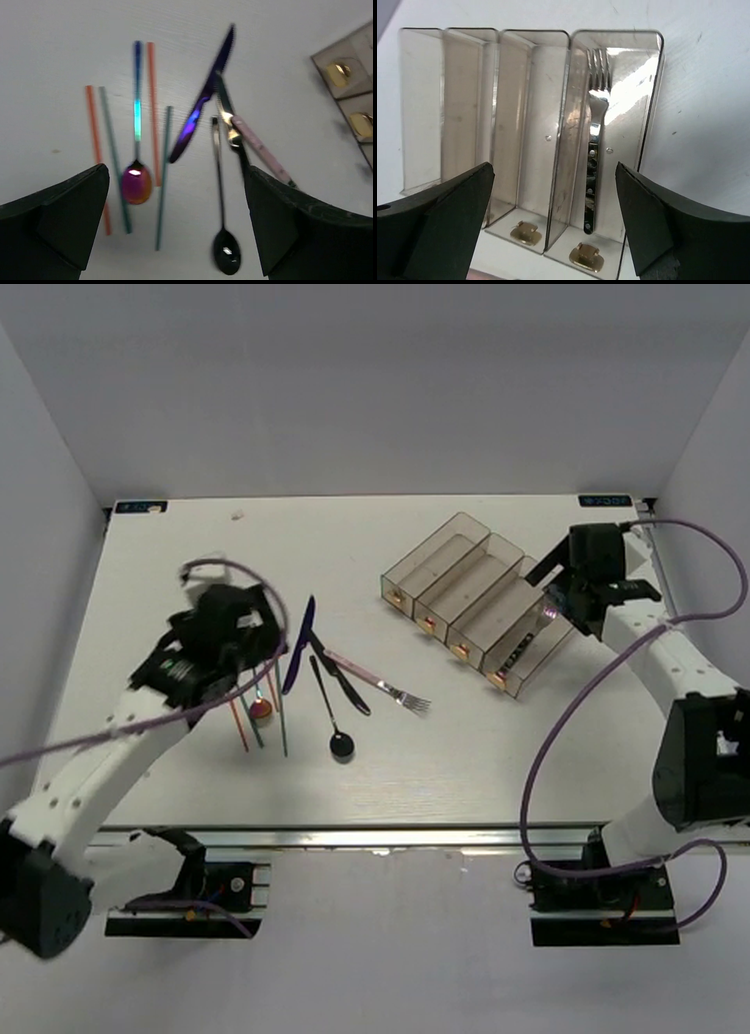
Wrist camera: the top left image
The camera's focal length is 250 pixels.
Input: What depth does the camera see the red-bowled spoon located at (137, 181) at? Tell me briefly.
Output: Maybe 294 mm.
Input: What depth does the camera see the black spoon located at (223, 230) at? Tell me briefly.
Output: Maybe 333 mm.
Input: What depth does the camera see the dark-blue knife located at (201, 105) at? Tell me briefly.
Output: Maybe 333 mm.
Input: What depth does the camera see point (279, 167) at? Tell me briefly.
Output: Maybe 354 mm.
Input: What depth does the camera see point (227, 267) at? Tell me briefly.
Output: Maybe 318 mm.
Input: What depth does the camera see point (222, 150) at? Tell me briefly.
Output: Maybe 339 mm.
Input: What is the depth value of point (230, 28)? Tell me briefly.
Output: About 348 mm from the camera.
